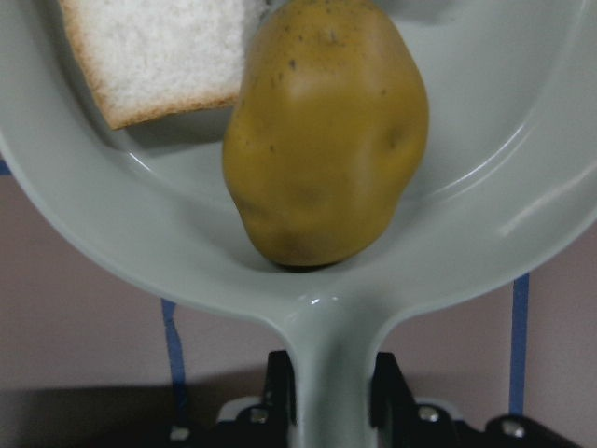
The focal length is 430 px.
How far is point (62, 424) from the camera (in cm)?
32.7
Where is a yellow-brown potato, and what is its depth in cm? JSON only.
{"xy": [326, 137], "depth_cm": 12.1}
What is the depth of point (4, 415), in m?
0.329
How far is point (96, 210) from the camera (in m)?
0.146
